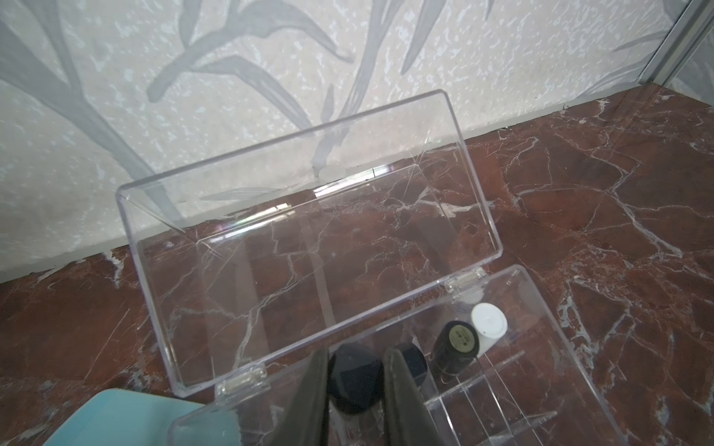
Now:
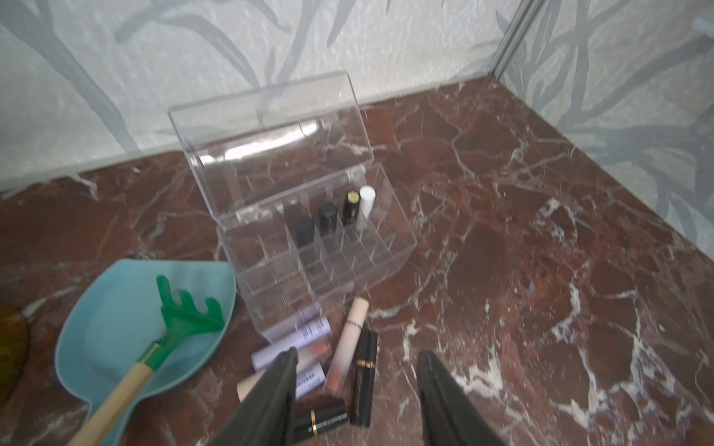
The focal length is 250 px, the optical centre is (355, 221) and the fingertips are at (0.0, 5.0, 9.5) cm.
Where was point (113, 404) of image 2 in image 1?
out of view
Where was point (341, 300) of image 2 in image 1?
out of view
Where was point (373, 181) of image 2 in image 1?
[498, 291]
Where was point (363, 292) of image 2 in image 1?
out of view
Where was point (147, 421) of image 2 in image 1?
out of view
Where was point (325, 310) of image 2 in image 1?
out of view
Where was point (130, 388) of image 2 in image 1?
out of view
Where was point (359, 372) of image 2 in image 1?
out of view
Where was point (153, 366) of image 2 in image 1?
out of view
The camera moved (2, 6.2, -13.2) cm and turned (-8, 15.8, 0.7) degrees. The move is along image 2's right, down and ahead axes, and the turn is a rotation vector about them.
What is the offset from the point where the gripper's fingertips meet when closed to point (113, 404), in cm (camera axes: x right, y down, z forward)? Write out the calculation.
In image 1: out of view, so can't triangulate
Depth: about 19.6 cm
Right of the camera: about -19.0 cm
Down from the camera: about 13.4 cm
From the fingertips = (right, down, depth) - fingertips = (-19.0, 13.4, 19.6) - (0.0, 5.0, 9.5) = (-19.0, 8.4, 10.1) cm
Between the fingers? no
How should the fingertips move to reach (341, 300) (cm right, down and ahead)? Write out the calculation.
In image 1: out of view, so can't triangulate
Depth: about 29.0 cm
Right of the camera: about -1.6 cm
Down from the camera: about 8.5 cm
From the fingertips = (right, down, depth) - fingertips = (-1.6, 8.5, 29.0) - (0.0, 5.0, 9.5) = (-1.6, 3.5, 19.5) cm
Between the fingers? no
